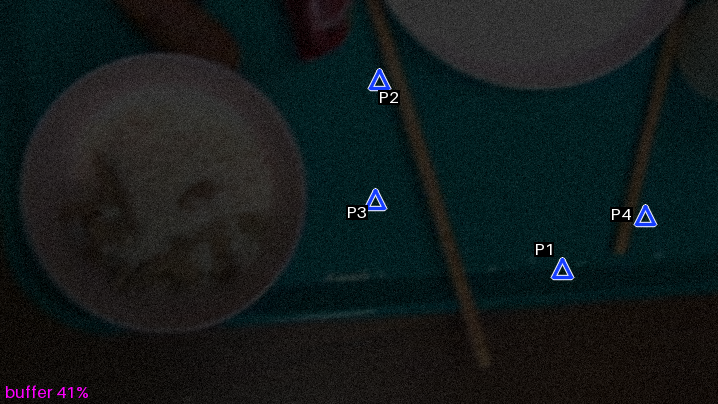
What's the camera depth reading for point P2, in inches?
15.0 inches
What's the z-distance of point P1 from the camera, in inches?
16.3 inches
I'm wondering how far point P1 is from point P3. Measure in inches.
4.5 inches
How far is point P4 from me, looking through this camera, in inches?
16.6 inches
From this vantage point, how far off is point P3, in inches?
15.2 inches
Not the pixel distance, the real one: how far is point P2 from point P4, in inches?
6.7 inches
